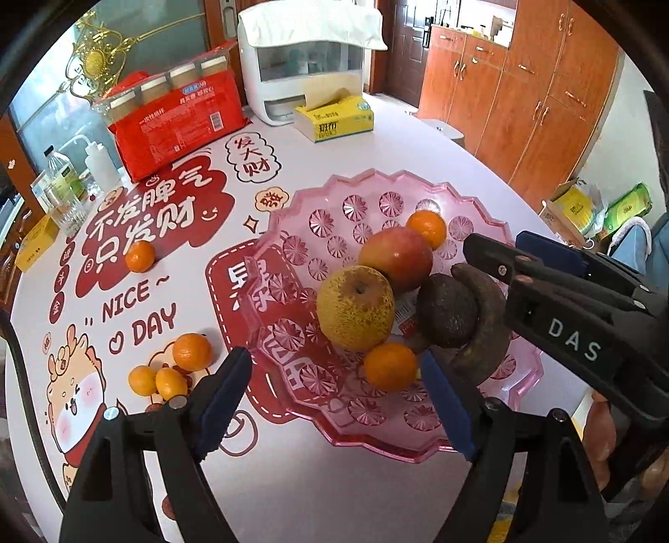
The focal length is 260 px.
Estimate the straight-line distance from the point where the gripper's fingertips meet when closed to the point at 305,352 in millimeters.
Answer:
72

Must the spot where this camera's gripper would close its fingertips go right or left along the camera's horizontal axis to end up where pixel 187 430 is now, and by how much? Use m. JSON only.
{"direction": "left", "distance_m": 0.047}

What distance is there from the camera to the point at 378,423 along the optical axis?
0.156 meters

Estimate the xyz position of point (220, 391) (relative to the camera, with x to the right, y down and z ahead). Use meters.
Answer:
(-0.041, 0.039, 0.082)

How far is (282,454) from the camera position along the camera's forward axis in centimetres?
18.6

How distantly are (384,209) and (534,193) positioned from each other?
1.685 metres

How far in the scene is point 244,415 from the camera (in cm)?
20.3

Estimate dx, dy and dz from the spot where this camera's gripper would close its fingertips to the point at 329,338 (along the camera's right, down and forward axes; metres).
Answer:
(-0.003, 0.009, 0.071)

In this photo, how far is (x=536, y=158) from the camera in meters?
1.101

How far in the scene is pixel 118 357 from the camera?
8.68 inches

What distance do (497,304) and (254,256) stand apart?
21.5 cm

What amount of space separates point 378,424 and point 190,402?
128 mm

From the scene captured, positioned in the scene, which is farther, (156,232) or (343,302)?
(156,232)

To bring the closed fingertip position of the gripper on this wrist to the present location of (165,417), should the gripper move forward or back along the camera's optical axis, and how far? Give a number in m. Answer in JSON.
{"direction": "back", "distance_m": 0.069}

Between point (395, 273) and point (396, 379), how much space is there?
9.1cm

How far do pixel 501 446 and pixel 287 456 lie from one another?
0.626 ft

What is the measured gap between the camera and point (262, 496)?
16.2 centimetres

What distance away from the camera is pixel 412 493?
0.164 metres

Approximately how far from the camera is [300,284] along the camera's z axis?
23.6 cm

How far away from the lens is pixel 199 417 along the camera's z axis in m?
0.067

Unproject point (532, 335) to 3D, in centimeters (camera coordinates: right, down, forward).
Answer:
(6.9, 1.8, 6.8)

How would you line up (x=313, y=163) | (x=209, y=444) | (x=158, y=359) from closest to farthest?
(x=209, y=444) → (x=158, y=359) → (x=313, y=163)

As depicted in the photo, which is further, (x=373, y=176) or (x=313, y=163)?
(x=313, y=163)

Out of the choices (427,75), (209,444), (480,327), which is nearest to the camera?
(209,444)

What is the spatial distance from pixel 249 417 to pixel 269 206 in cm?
26.8

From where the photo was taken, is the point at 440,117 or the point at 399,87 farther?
the point at 399,87

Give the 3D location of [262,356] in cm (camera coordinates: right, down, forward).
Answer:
(-4.7, 4.9, 16.3)
